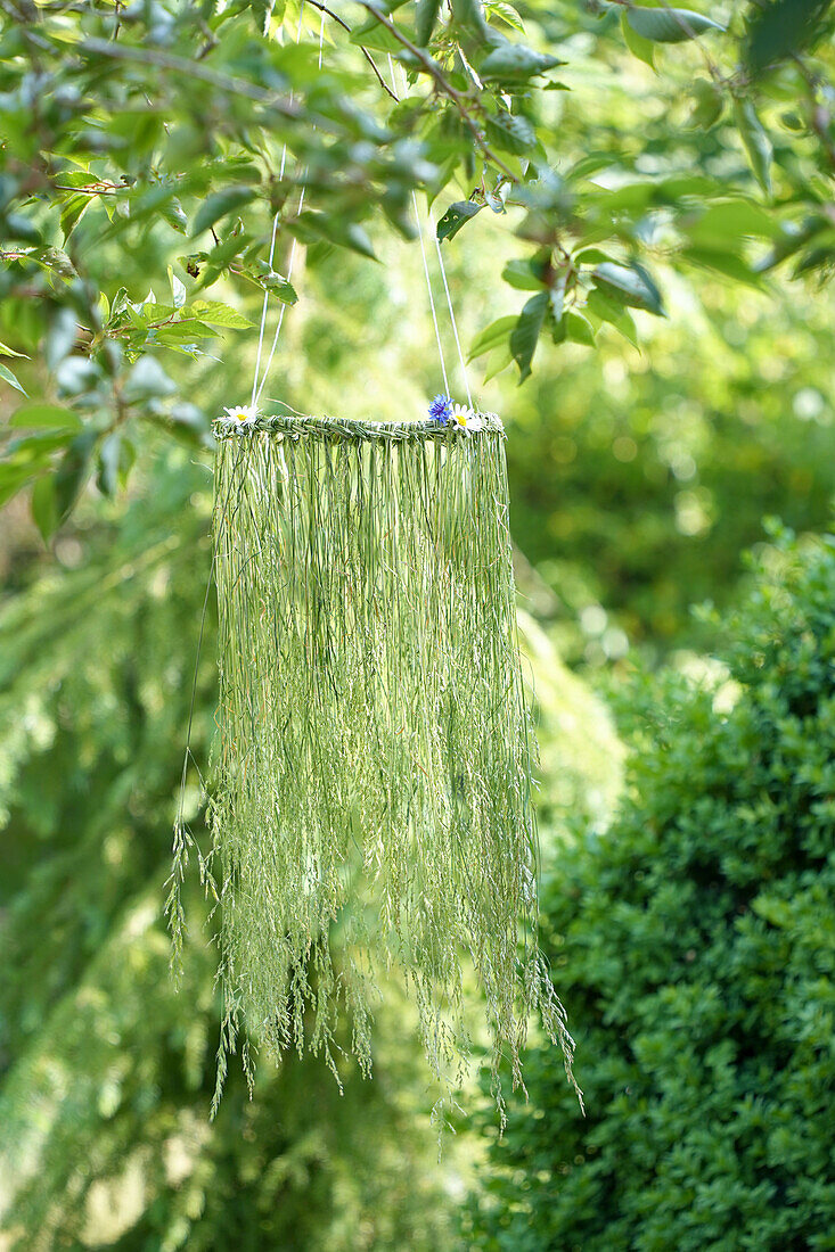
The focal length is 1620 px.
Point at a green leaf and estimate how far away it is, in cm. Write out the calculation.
Position in the image: (731, 225)
Endpoints: (682, 232), (777, 222)
Apparent size = √((777 − 682)² + (232 − 222)²) = 96 px
Actual size ≈ 5.9 cm
Depth = focal length × actual size / apparent size = 1620 × 5.9 / 96 = 99.6 cm
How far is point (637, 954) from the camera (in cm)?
186.0
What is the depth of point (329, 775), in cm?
145.6
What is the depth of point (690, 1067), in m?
1.76
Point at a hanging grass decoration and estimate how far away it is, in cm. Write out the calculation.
Position in the image: (374, 738)
Endpoints: (353, 422), (369, 1068)
Apparent size = √((369 − 353)² + (1068 − 422)²) = 646 px
Actual size ≈ 58.0 cm
Depth = focal length × actual size / apparent size = 1620 × 58.0 / 646 = 145.4 cm
